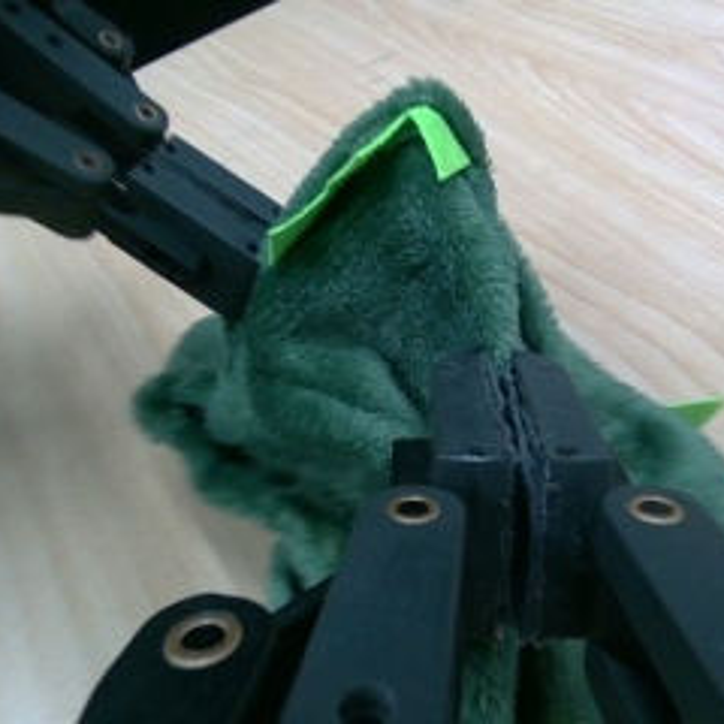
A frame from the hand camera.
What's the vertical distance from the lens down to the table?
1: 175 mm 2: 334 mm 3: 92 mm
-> 1
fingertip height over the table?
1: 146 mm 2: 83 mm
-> 2
